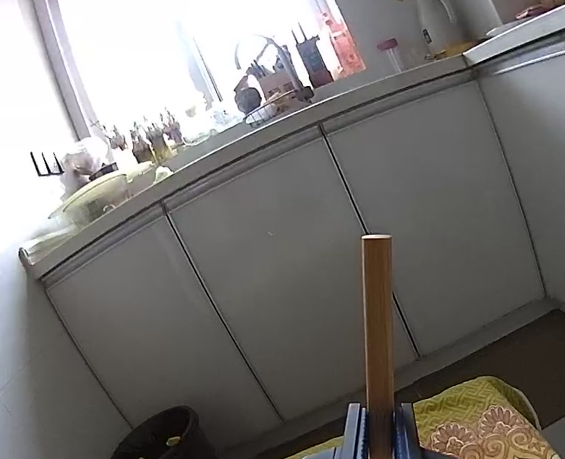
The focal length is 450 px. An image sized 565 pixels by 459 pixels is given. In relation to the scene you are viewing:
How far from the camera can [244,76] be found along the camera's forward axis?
1.565m

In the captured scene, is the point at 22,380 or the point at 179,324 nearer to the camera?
the point at 22,380

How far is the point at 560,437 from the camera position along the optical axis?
0.692 metres

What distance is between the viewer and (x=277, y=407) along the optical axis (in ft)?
3.595

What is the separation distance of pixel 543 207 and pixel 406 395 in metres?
0.594

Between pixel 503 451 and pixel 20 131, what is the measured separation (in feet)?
4.924

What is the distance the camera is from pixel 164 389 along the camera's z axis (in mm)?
1086

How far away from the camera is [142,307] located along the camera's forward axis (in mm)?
1057

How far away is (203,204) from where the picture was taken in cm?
102.4

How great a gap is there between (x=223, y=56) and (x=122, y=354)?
1.125 metres

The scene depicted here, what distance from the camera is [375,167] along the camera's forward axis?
101.5 cm

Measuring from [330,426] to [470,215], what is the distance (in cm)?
65.7

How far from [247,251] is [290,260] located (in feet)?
0.334

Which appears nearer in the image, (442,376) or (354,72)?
(442,376)

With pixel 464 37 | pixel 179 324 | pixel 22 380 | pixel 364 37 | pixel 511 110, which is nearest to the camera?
pixel 22 380

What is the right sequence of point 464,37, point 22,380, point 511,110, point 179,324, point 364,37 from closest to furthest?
1. point 22,380
2. point 511,110
3. point 179,324
4. point 464,37
5. point 364,37

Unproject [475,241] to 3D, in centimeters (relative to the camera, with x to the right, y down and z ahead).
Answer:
(47.8, 2.0, 104.2)

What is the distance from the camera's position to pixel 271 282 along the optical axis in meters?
1.050

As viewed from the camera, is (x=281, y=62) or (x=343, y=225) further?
(x=281, y=62)

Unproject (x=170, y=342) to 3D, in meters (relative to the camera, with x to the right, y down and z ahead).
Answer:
(-0.287, 0.267, 1.068)

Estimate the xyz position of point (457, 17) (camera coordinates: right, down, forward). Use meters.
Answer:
(0.567, -0.785, 1.384)

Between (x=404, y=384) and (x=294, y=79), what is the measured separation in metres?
1.040

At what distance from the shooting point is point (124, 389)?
3.570 ft
